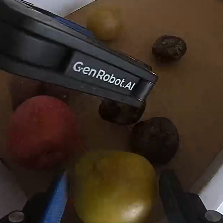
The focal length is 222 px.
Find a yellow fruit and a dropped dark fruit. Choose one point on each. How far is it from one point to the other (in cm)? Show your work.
Yellow fruit: pixel (115, 190), depth ≈ 10.4 cm
Dropped dark fruit: pixel (120, 113), depth ≈ 19.5 cm
Gap in the image plane ≈ 4.0 cm
Depth gap = 19.5 - 10.4 = 9.1 cm
Distance = √(gap in the image plane² + depth gap²) = √(4.0² + 9.1²) = 9.9 cm
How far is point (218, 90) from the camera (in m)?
0.244
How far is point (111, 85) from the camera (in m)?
0.091
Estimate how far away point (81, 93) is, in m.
0.248
